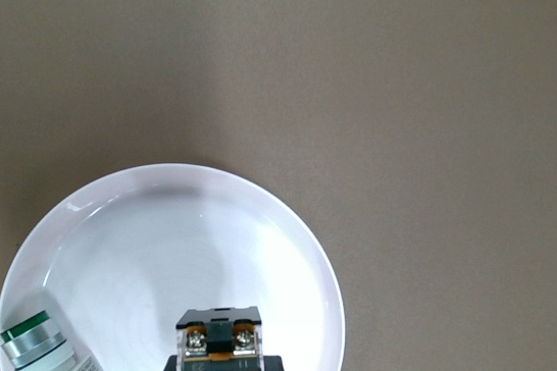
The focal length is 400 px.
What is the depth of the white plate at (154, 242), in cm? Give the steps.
Physical size ≈ 17.6 cm
Edge pixels: (4, 286), (336, 280)
Apparent size = √((336 − 4)² + (286 − 280)²) = 332 px
Depth = focal length × physical size / apparent size = 400 × 17.6 / 332 = 21.2 cm
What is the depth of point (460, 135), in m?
0.234
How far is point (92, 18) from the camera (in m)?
0.215
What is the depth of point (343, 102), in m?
0.227
